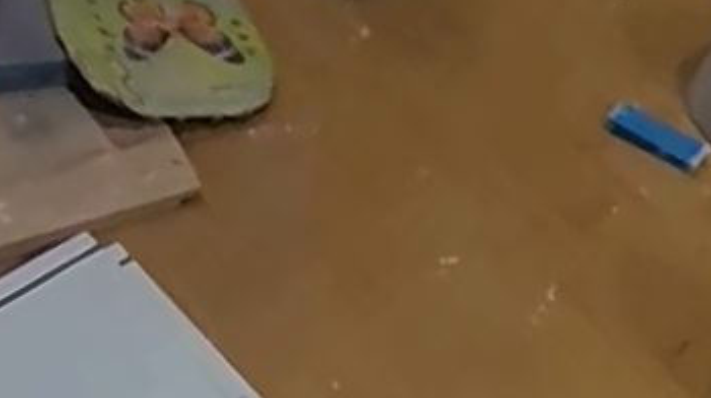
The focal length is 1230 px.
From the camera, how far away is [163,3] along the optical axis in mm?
881

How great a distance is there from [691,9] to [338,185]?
1.185ft

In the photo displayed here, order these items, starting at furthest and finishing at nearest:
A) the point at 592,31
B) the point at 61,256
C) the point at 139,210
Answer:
the point at 592,31
the point at 139,210
the point at 61,256

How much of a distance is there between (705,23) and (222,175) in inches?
16.68

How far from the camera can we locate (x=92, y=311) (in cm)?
70.3

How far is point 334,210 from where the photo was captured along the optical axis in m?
0.806

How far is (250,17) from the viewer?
0.888 m

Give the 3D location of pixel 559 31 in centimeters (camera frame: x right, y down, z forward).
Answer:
(15.6, -12.8, 95.0)

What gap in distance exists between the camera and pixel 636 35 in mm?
967

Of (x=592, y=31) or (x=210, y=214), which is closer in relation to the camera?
(x=210, y=214)

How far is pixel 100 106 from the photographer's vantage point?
0.802 meters

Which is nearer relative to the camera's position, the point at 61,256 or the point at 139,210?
the point at 61,256

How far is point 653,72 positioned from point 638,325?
0.825ft

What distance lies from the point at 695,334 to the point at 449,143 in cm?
20.4

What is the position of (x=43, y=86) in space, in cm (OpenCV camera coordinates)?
(-21.6, -7.8, 84.1)

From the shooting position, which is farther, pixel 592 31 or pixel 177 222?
pixel 592 31

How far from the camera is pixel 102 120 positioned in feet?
2.657

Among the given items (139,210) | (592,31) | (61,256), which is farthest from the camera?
(592,31)

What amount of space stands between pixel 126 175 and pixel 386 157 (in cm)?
17.4

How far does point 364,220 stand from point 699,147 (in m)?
0.261

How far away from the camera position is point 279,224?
79.9 cm

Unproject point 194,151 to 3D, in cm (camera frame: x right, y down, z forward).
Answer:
(-10.8, -3.2, 81.8)

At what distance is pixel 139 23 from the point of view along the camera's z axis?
864 mm
